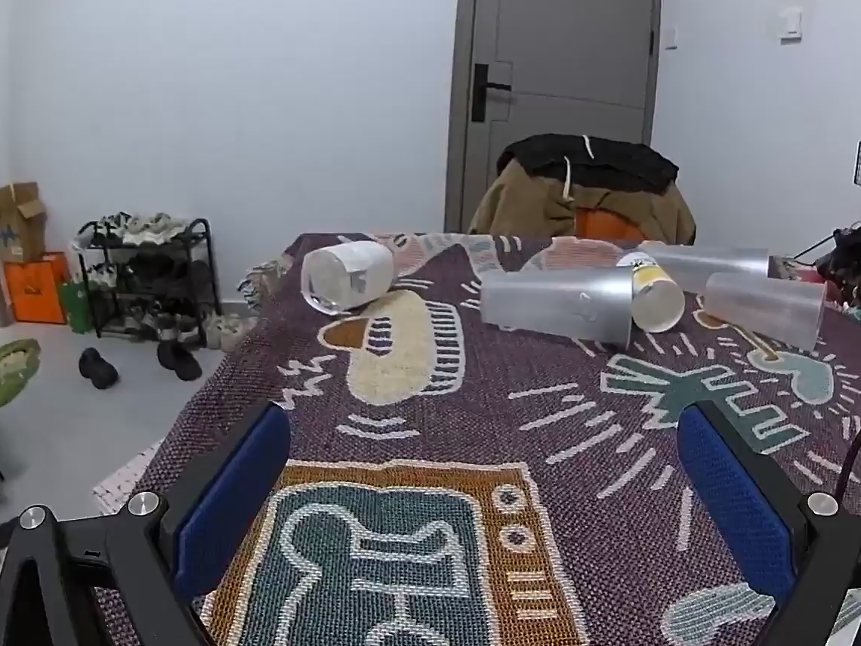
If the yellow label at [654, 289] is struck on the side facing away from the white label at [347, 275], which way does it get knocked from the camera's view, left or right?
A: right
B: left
B
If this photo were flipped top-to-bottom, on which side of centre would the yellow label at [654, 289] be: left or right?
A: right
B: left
A
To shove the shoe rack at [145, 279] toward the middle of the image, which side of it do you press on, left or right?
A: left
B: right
A
